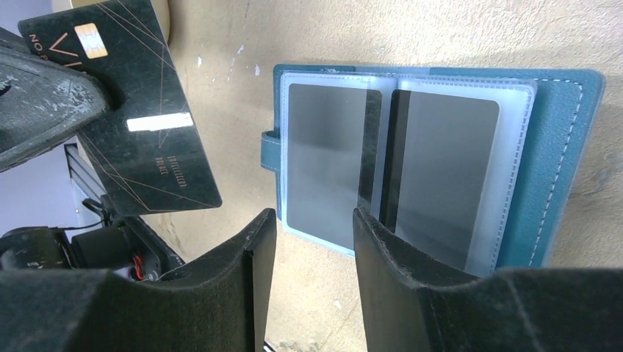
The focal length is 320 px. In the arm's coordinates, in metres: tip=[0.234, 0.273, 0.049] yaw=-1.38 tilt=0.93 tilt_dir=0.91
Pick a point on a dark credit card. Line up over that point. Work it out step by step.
Dark credit card: pixel (100, 38)
Spot straight below the gripper: (345, 201)
Gap right in the picture ≈ -0.045 m
Gap up in the picture ≈ 0.073 m
Picture right, in the arm's axes = (cos(yaw), sin(yaw)) = (cos(-1.38), sin(-1.38)) = (0.190, -0.982)
Picture up, in the arm's axes = (-sin(yaw), cos(yaw)) = (0.982, 0.190)
Move = gap right × picture right + gap up × picture up = -0.045 × (0.190, -0.982) + 0.073 × (0.982, 0.190) = (0.063, 0.058) m
Target = tip + move = (0.234, 0.273) + (0.063, 0.058) = (0.297, 0.331) m
Length of the move = √(0.063² + 0.058²) = 0.086 m
Already lined up (within 0.02 m)? 0.086 ≥ 0.02, so no
